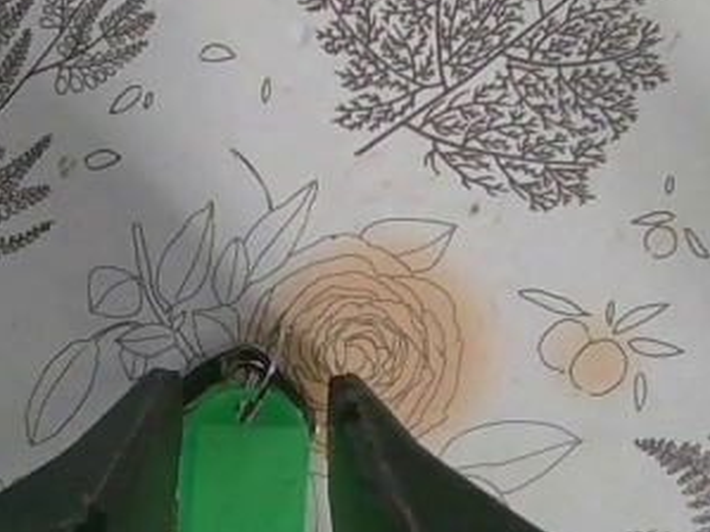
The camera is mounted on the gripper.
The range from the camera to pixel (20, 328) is 14.6 cm.
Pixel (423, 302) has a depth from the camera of 15.9 cm.
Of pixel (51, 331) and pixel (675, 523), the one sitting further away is pixel (675, 523).
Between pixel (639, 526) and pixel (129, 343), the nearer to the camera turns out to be pixel (129, 343).
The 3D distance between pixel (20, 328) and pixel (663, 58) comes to 11.6 cm.
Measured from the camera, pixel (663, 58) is 16.1 cm away.
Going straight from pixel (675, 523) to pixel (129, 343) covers 10.6 cm.
